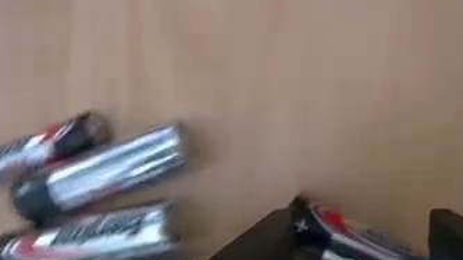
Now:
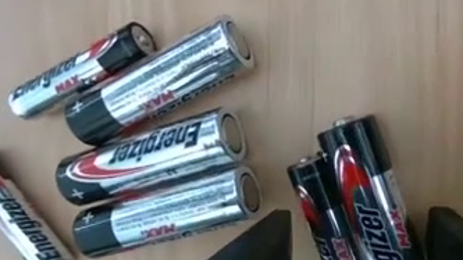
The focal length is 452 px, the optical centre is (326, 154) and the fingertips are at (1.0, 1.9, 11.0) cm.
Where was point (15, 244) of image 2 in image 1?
out of view
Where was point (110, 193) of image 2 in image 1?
out of view
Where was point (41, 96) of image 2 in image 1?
out of view
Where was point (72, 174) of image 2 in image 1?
[11, 252]
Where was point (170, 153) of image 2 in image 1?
[113, 240]
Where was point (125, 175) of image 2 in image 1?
[66, 257]
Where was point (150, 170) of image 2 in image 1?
[92, 253]
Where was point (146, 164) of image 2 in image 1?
[88, 248]
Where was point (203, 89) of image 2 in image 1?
[151, 181]
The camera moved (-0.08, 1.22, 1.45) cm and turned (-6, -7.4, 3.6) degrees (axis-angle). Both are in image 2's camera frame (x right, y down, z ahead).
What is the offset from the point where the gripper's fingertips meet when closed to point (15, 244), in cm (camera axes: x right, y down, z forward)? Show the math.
In image 1: out of view, so can't triangulate
Depth: about 12.6 cm
Right of the camera = (x - centre x) * depth / focal length = (15 - 326) * 12.6 / 452 = -8.7 cm
Down from the camera = (y - centre y) * depth / focal length = (244 - 154) * 12.6 / 452 = 2.5 cm
Offset = (right, down, depth) - fingertips = (-8.7, 2.5, 12.6) - (1.0, 1.9, 11.0) = (-9.7, 0.6, 1.6) cm
Between the fingers? no
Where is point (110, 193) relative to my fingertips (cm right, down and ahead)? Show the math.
In image 1: out of view, so can't triangulate
Depth: about 11.4 cm
Right of the camera = (x - centre x) * depth / focal length = (110 - 326) * 11.4 / 452 = -5.4 cm
Down from the camera = (y - centre y) * depth / focal length = (193 - 154) * 11.4 / 452 = 1.0 cm
Offset = (right, down, depth) - fingertips = (-5.4, 1.0, 11.4) - (1.0, 1.9, 11.0) = (-6.4, -0.9, 0.4) cm
Between the fingers? no
